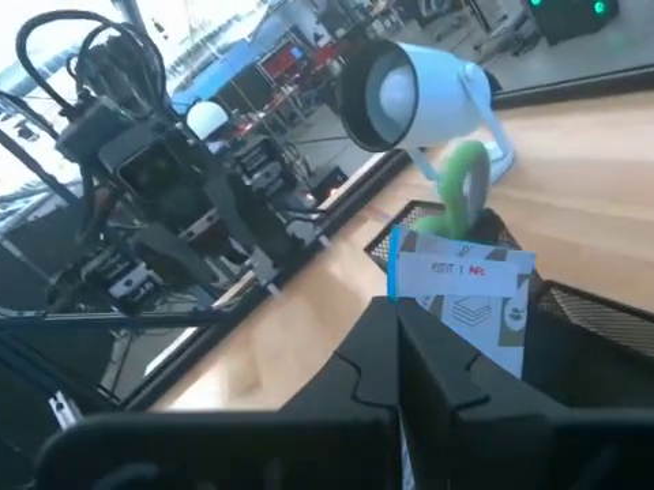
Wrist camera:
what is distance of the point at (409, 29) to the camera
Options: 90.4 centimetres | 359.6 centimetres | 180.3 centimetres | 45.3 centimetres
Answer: 359.6 centimetres
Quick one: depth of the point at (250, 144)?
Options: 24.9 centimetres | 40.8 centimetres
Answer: 40.8 centimetres
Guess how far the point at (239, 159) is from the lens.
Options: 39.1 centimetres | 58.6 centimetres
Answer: 39.1 centimetres
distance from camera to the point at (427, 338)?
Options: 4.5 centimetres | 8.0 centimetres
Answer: 8.0 centimetres
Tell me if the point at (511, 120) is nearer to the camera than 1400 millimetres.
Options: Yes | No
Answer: Yes
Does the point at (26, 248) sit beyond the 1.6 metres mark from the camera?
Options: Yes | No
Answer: Yes
